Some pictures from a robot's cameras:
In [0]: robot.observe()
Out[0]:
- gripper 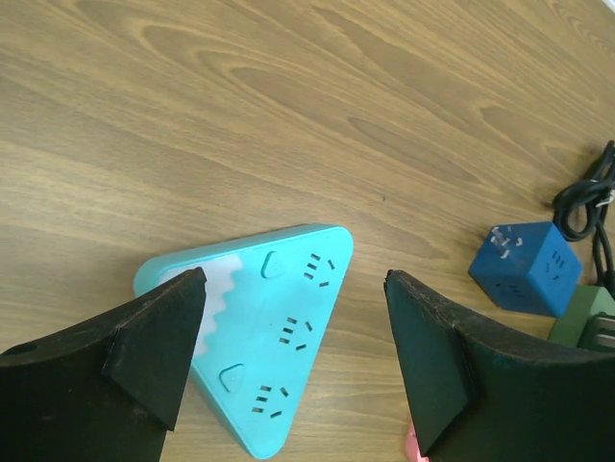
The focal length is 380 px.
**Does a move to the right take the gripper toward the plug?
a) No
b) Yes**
b

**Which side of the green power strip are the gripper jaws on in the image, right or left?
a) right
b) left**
b

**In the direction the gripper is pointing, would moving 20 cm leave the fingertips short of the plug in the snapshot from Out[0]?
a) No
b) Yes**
a

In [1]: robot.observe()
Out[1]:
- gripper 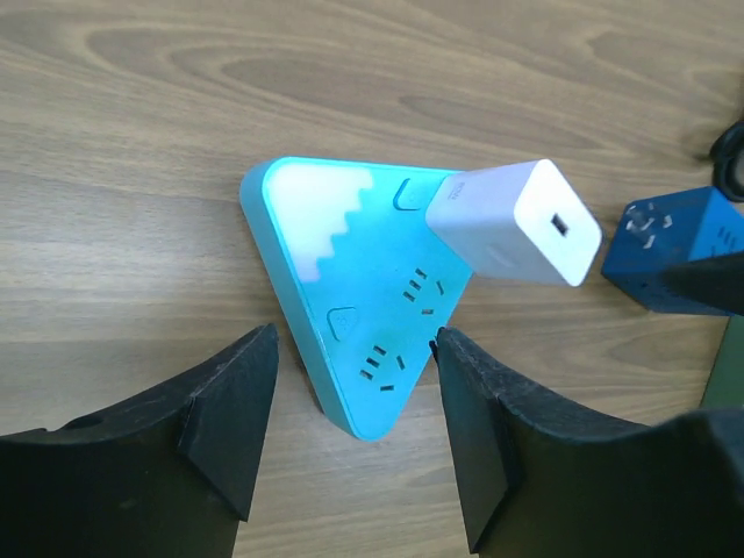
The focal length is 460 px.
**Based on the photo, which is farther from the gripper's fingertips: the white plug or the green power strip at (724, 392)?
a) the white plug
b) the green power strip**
b

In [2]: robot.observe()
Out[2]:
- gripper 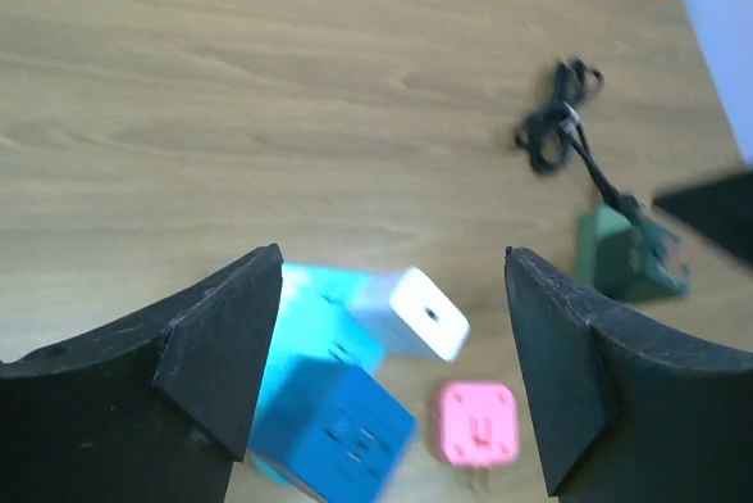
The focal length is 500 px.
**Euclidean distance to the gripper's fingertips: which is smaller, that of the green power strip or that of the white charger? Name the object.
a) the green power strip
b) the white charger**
b

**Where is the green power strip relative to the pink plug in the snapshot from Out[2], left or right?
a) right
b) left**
a

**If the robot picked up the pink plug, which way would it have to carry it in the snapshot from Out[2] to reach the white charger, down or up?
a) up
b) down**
a

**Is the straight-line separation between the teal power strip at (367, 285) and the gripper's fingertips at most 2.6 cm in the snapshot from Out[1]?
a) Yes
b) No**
b

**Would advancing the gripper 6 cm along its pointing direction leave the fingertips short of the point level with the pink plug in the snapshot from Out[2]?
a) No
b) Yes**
a

